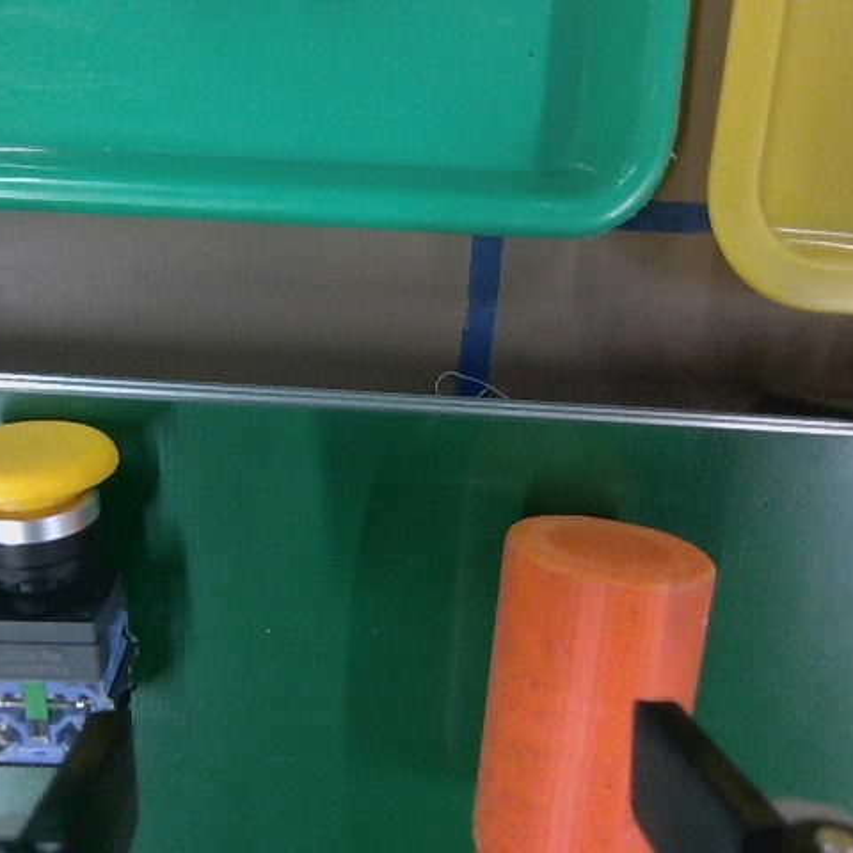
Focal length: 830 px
[request] For alignment with the yellow button seen at (31, 466), would you move the gripper left or right? Answer in a sentence.
[reply] The answer is left.
[request] I need the approach-axis distance from the fingertips to the yellow button seen at (31, 466). In inches, please. Answer in a sentence.
[reply] That'd be 1.0 inches.
